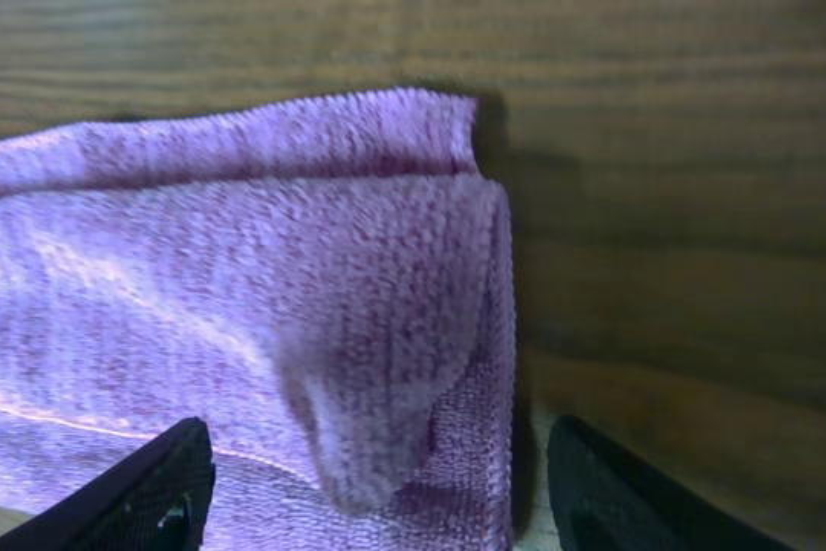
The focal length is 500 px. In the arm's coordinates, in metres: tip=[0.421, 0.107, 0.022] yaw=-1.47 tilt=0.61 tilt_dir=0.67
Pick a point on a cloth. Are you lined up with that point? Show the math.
Cloth: at (230, 268)
Spot straight below the gripper: (393, 439)
Gap right in the image ~ -0.037 m
Gap up in the image ~ 0.038 m
Image right, in the arm's axes = (cos(yaw), sin(yaw)) = (cos(-1.47), sin(-1.47)) = (0.101, -0.995)
Image up, in the arm's axes = (-sin(yaw), cos(yaw)) = (0.995, 0.101)
Move = gap right * image right + gap up * image up = -0.037 * (0.101, -0.995) + 0.038 * (0.995, 0.101) = (0.034, 0.041) m
Goal = tip + move = (0.421, 0.107) + (0.034, 0.041) = (0.455, 0.148) m
Distance to move = sqrt(0.034**2 + 0.041**2) = 0.053 m
Lined up (within 0.02 m)? 0.053 >= 0.02, so no
